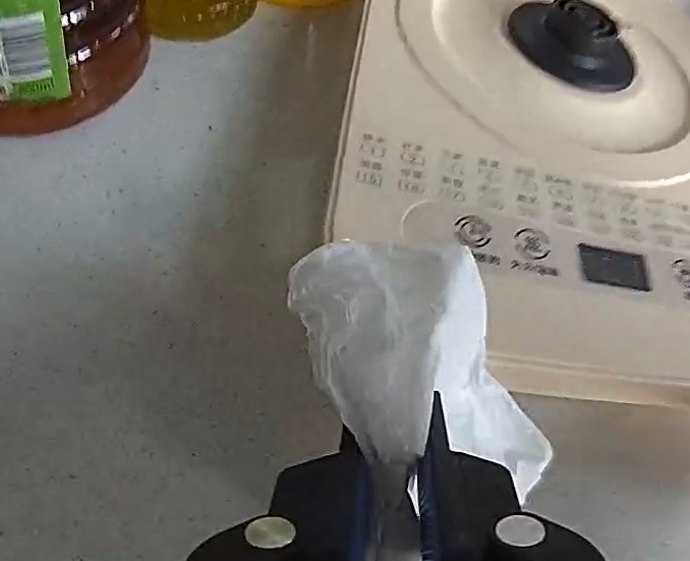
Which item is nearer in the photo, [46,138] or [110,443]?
[110,443]

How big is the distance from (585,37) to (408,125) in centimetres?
8.5

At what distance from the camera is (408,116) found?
0.188 m

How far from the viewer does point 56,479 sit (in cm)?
14.2

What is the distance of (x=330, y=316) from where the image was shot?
118mm

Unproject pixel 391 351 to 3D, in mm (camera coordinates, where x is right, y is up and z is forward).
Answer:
(8, -13, 111)

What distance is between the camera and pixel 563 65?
21.1cm

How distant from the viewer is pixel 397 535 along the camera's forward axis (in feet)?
0.333

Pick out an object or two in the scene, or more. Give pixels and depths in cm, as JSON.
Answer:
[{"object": "crumpled white tissue", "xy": [389, 347], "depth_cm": 11.1}, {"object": "beige induction cooker", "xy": [552, 173], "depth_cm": 18.5}]

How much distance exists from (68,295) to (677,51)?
10.38 inches

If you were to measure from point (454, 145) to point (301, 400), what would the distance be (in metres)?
0.088

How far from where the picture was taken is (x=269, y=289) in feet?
0.594

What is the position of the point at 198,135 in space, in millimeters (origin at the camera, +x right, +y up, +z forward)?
(-51, 50, 209)

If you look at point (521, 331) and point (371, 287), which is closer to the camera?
point (371, 287)

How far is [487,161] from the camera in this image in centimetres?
18.3

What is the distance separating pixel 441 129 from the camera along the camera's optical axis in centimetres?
18.7

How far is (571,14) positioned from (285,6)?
0.122 m
